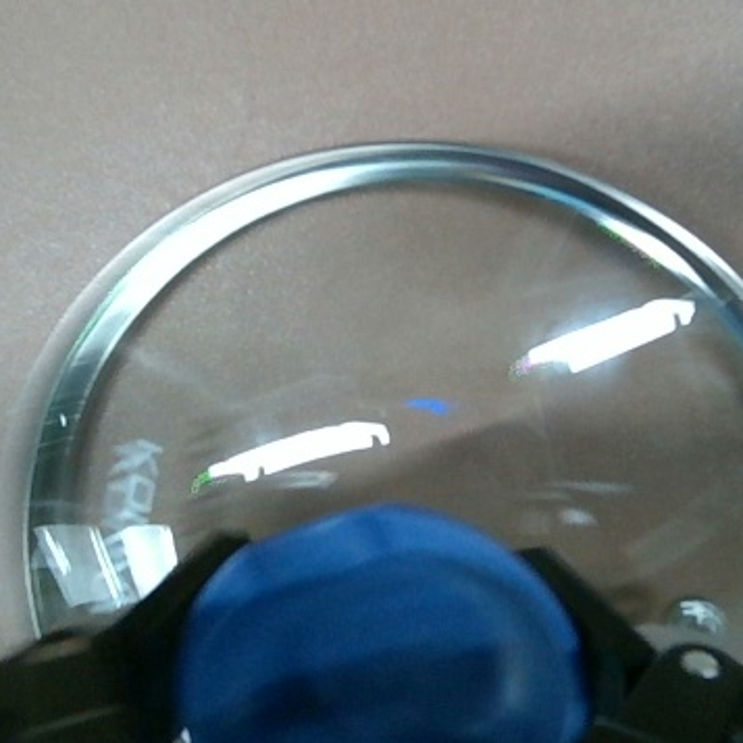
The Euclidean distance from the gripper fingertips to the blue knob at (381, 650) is 1.8 inches.
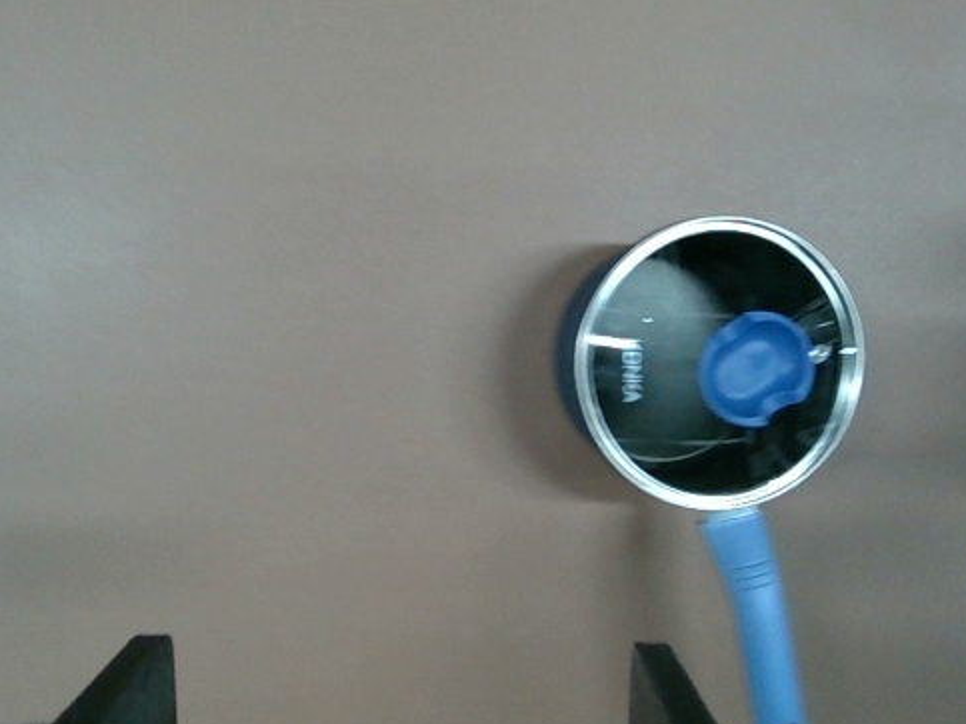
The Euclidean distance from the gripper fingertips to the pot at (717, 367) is 11.4 inches.
